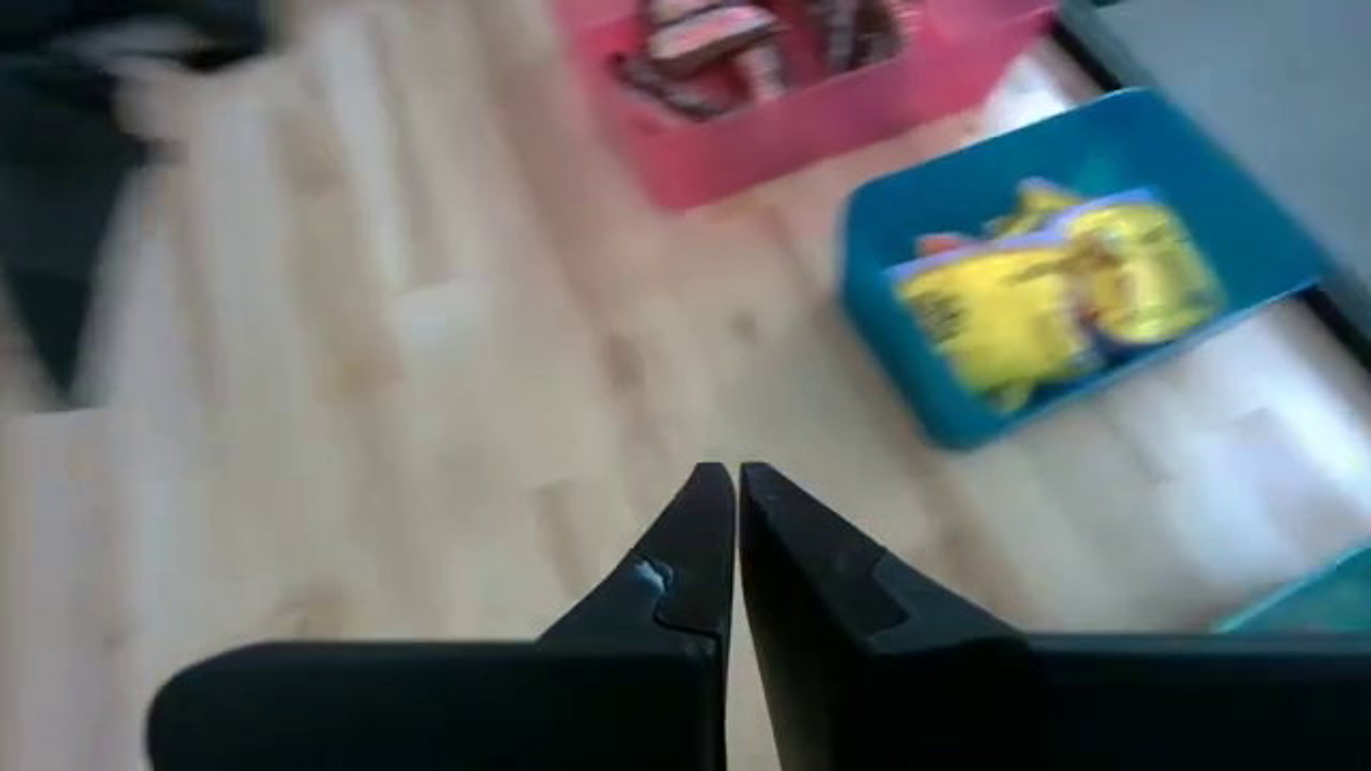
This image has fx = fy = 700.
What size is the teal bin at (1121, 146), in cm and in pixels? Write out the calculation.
Physical size ≈ 18.9 cm
Edge pixels: (866, 340), (1240, 169)
Size in pixels = √((1240 − 866)² + (340 − 169)²) = 411 px
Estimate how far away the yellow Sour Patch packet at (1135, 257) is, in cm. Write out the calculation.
Physical size ≈ 7.8 cm
Edge pixels: (1109, 197), (1172, 340)
Size in pixels = √((1172 − 1109)² + (340 − 197)²) = 156 px
Depth = focal length × physical size / size in pixels = 700 × 7.8 / 156 = 35.0 cm
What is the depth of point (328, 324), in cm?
35.9
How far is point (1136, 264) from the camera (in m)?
0.324
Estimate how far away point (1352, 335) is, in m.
0.345
